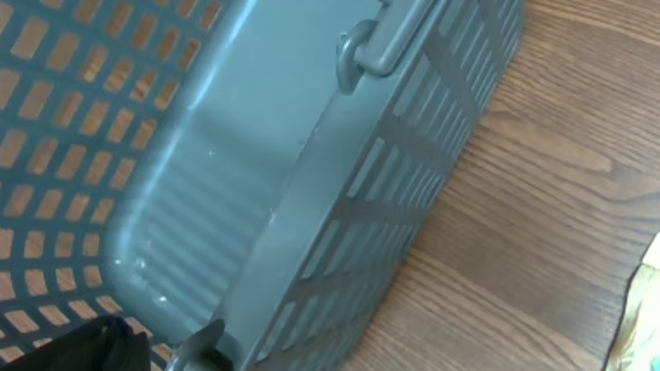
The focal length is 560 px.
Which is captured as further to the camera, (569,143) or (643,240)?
(569,143)

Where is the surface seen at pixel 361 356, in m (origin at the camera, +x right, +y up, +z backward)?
(0.024, -0.126, -0.426)

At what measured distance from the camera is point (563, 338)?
0.369 meters

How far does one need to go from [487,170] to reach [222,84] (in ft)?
0.756

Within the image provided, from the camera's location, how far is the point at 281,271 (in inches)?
6.19

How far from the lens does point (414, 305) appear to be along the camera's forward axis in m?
0.413

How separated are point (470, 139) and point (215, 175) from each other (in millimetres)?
207

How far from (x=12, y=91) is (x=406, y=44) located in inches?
12.53

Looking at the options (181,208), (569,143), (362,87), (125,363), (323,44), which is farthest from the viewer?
(181,208)

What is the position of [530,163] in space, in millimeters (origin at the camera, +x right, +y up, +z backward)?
(144, 15, -389)

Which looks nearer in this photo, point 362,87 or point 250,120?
point 362,87

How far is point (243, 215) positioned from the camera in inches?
18.10

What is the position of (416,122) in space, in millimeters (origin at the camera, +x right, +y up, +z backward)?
(37, 27, -233)

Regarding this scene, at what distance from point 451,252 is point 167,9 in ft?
0.902

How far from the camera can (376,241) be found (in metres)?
0.284

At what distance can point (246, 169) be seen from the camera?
46.3 cm

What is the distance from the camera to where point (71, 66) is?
0.398m

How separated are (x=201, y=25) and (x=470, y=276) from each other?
28.7 cm

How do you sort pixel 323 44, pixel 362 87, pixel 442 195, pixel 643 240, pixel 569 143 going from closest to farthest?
1. pixel 362 87
2. pixel 643 240
3. pixel 569 143
4. pixel 442 195
5. pixel 323 44

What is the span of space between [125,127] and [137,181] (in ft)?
0.170

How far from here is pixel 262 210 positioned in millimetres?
453

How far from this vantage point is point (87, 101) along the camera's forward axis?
0.420 metres

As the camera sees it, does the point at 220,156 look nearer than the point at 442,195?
No
